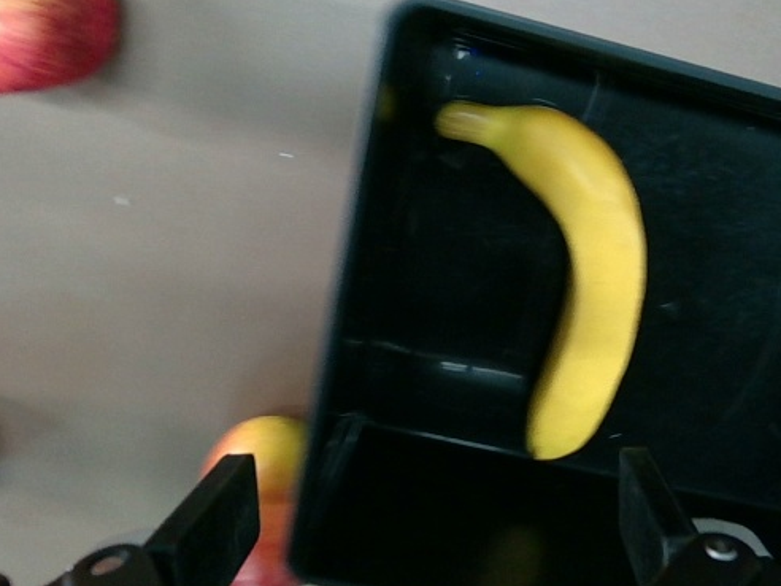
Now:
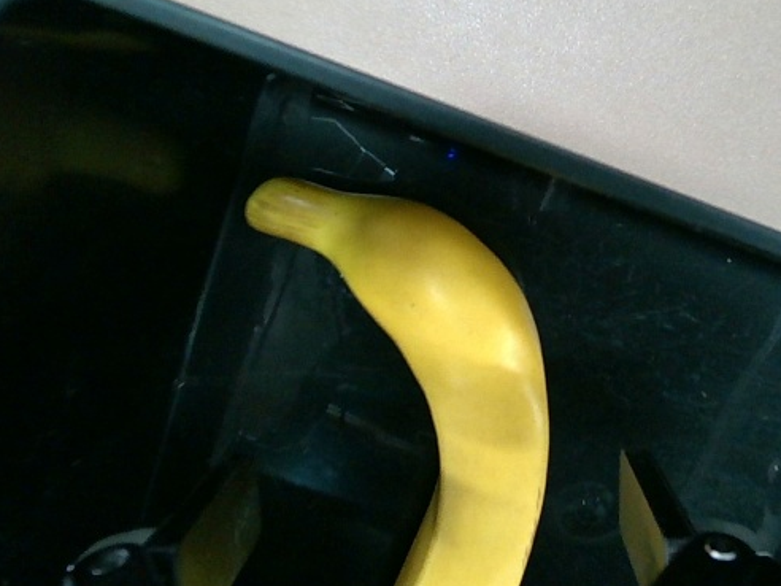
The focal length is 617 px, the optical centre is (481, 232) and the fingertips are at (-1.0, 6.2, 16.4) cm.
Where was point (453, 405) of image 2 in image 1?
[582, 227]
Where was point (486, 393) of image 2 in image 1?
[603, 217]
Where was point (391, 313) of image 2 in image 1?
[540, 178]
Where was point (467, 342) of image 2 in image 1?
[590, 186]
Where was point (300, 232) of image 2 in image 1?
[475, 134]
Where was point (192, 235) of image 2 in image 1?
[401, 147]
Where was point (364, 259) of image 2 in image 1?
[521, 142]
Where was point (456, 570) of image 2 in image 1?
[588, 337]
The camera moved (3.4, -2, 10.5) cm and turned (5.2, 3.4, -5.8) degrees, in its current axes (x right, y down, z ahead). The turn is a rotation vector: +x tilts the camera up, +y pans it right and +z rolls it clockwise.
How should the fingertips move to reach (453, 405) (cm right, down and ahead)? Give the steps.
Match in image 1: (582, 227)
Lens distortion: small
Corrected for the turn = (582, 227) rotated by (-5.2, -3.4, 5.8) degrees = (542, 291)
Disparity in y = 291 - 405 = -114 px
Pixels from centre = 291 - 232 = 59 px
Depth = (focal length · move down - pixels from centre · move ahead) / disparity = (617 · (-2) - 59 · 10.5) / (-114) = (-1234 - 619.5) / (-114) = -1853.5 / (-114) = 16.3 cm
Right of the camera = (x - centre x) · depth / focal length = (453 - 481) · 16.3 / 617 = -0.7 cm
Down from the camera = (y - centre y) · depth / focal length = (405 - 232) · 16.3 / 617 = 4.6 cm
From the fingertips = (right, down, depth) - fingertips = (-0.7, 4.6, 16.3) - (-1.0, 6.2, 16.4) = (0.3, -1.6, -0.1) cm
Between the fingers? maybe
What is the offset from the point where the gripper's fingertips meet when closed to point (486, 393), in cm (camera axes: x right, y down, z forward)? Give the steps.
Match in image 1: (603, 217)
Lens distortion: small
Corrected for the turn = (603, 217) rotated by (-5.2, -3.4, 5.8) degrees = (564, 283)
Disparity in y = 283 - 393 = -110 px
Pixels from centre = 283 - 232 = 51 px
Depth = (focal length · move down - pixels from centre · move ahead) / disparity = (617 · (-2) - 51 · 10.5) / (-110) = (-1234 - 535.5) / (-110) = -1769.5 / (-110) = 16.1 cm
Right of the camera = (x - centre x) · depth / focal length = (486 - 481) · 16.1 / 617 = 0.1 cm
Down from the camera = (y - centre y) · depth / focal length = (393 - 232) · 16.1 / 617 = 4.2 cm
From the fingertips = (right, down, depth) - fingertips = (0.1, 4.2, 16.1) - (-1.0, 6.2, 16.4) = (1.1, -2.0, -0.3) cm
Between the fingers? no
